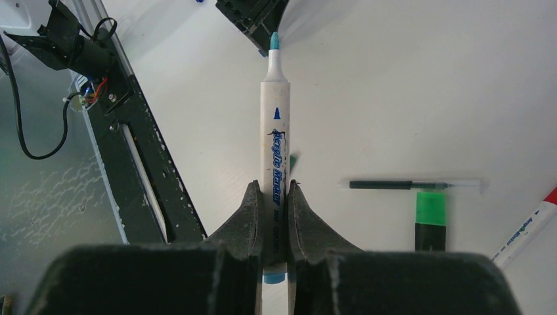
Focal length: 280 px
The image puts the spot at column 513, row 138 at a depth of 28 centimetres.
The image puts the spot at column 46, row 90 at a depth of 61 centimetres.
The image puts the spot at column 186, row 191 at a depth of 41 centimetres.
The image puts the spot at column 113, row 161 at a depth of 48 centimetres.
The image puts the spot at column 43, row 75 at a depth of 63 centimetres.
The image puts the spot at column 198, row 111 at a depth of 44 centimetres.
The spot at column 522, row 92 is at a depth of 29 centimetres.
The vector from the spot at column 198, row 111 to the spot at column 46, row 90 has a length of 42 centimetres.
